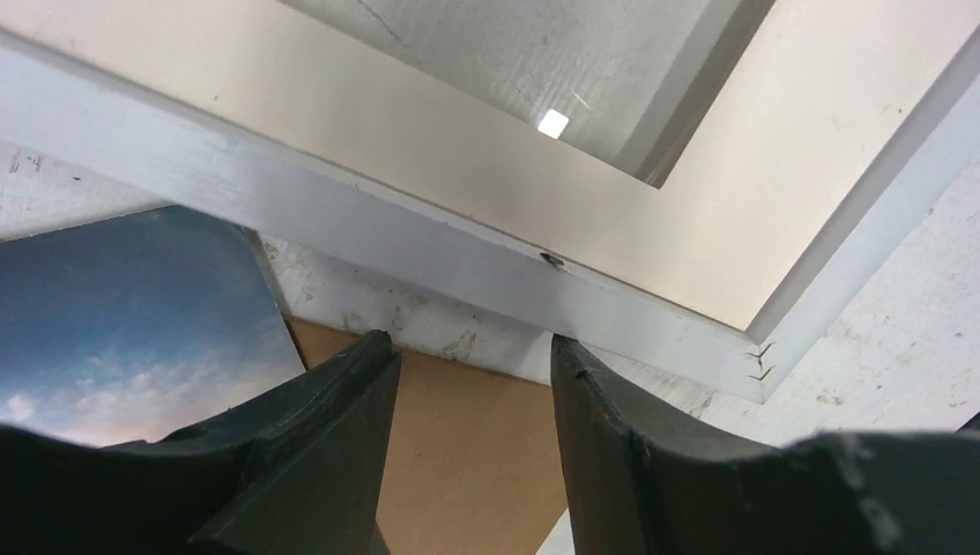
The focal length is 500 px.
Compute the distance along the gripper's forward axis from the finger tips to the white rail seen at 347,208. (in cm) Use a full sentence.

In the pointing direction, the distance still to close between the jaws and the white rail seen at 347,208 is 1.0cm.

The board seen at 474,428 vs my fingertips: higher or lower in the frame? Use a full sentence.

In the frame, the board seen at 474,428 appears lower than the fingertips.

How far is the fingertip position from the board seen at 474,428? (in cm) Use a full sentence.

The distance from the fingertips to the board seen at 474,428 is 4.2cm.

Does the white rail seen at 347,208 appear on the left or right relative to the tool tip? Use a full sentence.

To bring the tool in line with the white rail seen at 347,208, nudge it left.

